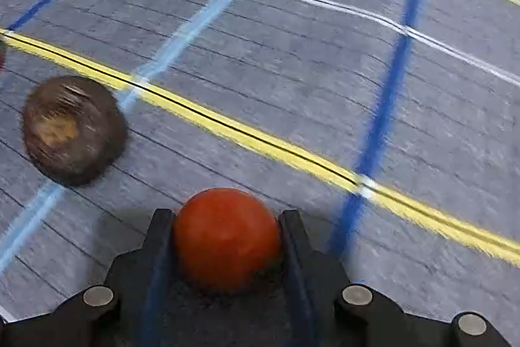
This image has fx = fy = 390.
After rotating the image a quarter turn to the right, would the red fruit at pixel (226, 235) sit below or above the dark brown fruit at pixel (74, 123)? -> below
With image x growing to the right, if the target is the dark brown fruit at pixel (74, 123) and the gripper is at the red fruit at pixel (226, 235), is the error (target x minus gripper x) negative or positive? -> negative
